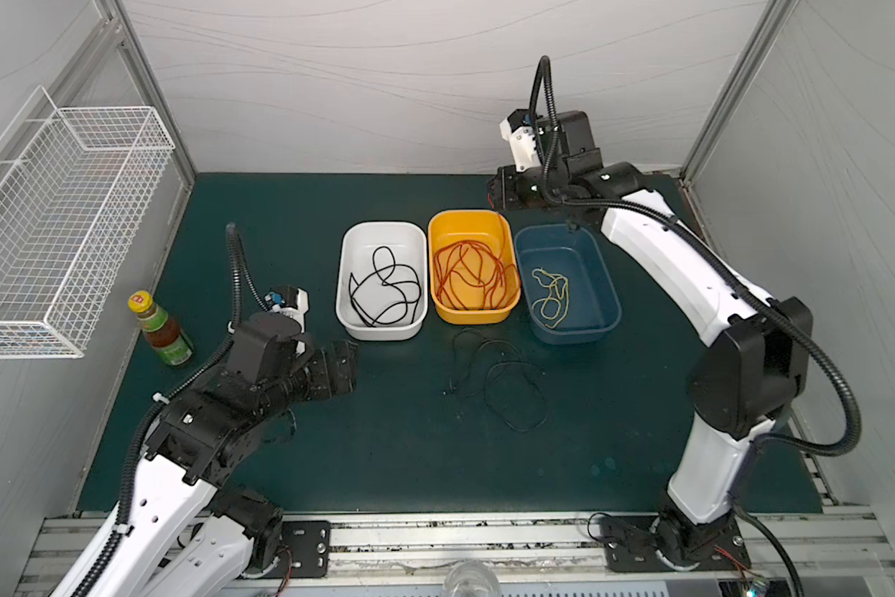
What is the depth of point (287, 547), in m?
0.743
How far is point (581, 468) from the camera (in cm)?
82.2
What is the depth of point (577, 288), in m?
1.035
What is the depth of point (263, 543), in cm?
64.8
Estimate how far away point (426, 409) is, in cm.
88.1
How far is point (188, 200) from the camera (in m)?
1.188
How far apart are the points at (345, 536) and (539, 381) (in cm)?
39.7
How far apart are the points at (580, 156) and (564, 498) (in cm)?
51.8
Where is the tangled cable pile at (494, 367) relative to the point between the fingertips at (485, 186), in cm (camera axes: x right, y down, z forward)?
2.2, 31.3, 5.3
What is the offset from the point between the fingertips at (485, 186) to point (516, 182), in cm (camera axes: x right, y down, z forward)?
3.0, 0.1, -10.7
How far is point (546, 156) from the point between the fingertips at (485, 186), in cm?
19.6
